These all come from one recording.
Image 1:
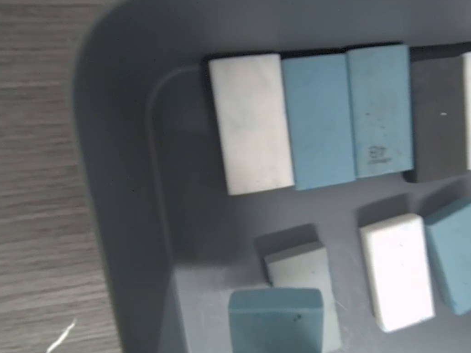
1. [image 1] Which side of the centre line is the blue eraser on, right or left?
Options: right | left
right
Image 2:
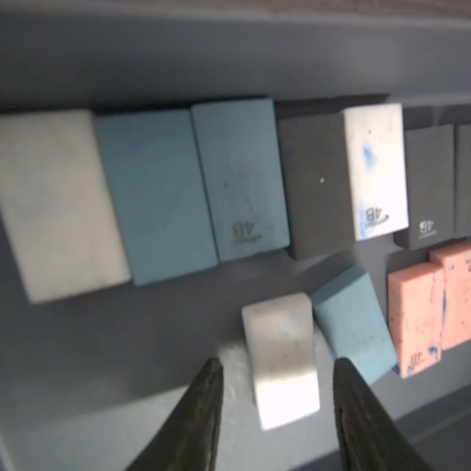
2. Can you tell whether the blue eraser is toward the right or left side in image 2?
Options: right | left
right
